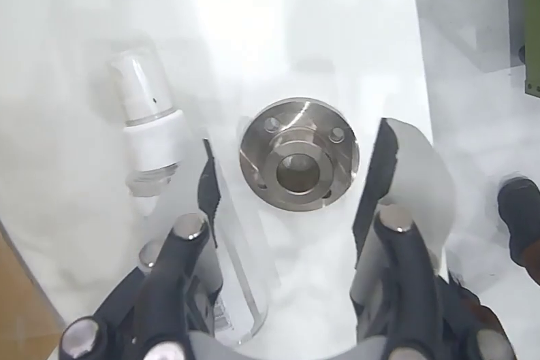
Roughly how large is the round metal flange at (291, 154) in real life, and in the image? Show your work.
Actual size ≈ 5.4 cm
Edges: (240, 154), (358, 154)
Size in pixels = 358 - 240 = 118 px
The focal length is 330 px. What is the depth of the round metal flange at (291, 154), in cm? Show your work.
Distance = focal length × actual size / size in pixels = 330 × 5.4 / 118 = 15.1 cm
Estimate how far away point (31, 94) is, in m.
0.158
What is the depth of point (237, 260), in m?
0.176
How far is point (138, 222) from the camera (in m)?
0.181
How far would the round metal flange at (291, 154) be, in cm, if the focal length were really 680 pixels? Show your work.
Distance = focal length × actual size / size in pixels = 680 × 5.4 / 118 = 31.1 cm
